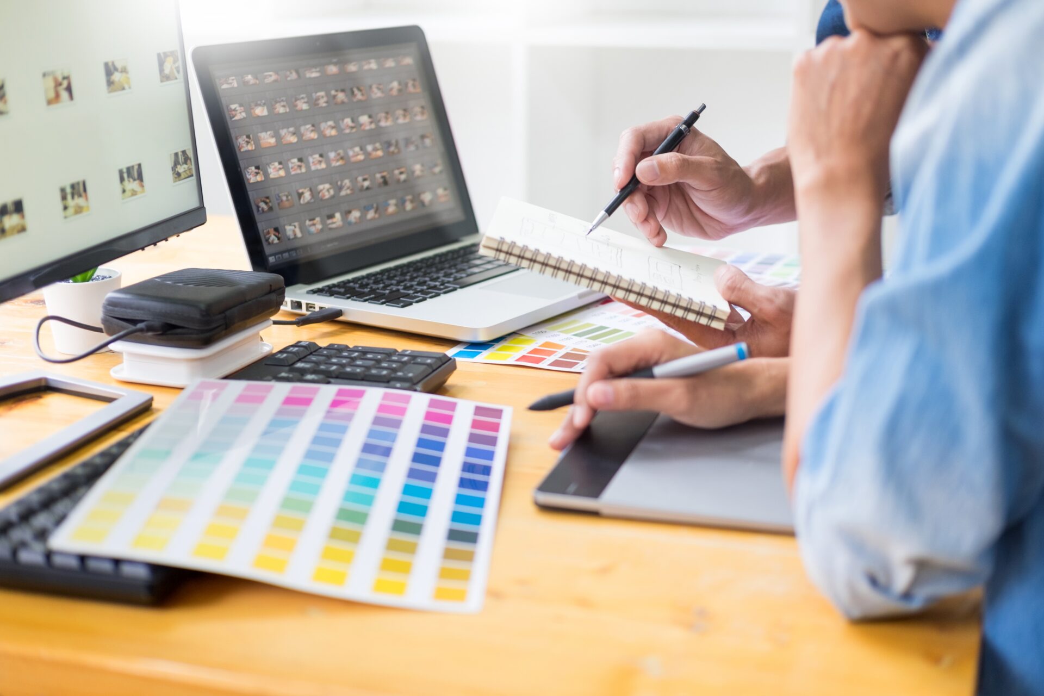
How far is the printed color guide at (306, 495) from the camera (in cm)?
87.0
